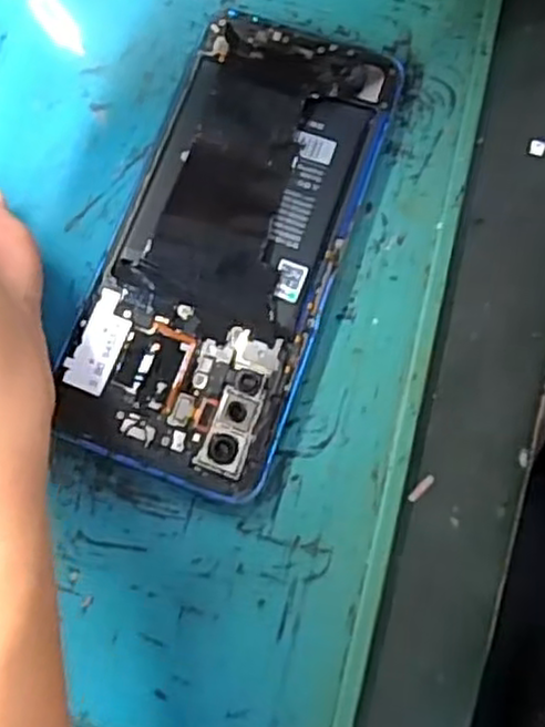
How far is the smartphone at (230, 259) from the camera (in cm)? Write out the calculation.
Edge pixels: (301, 30), (146, 470)
True size across the view ≈ 15.5 cm
Size in the image = √((301 - 146)² + (470 - 30)²) = 467 px
Focal length ≈ 780 px
Depth = focal length × true size / size in the image = 780 × 15.5 / 467 = 25.9 cm
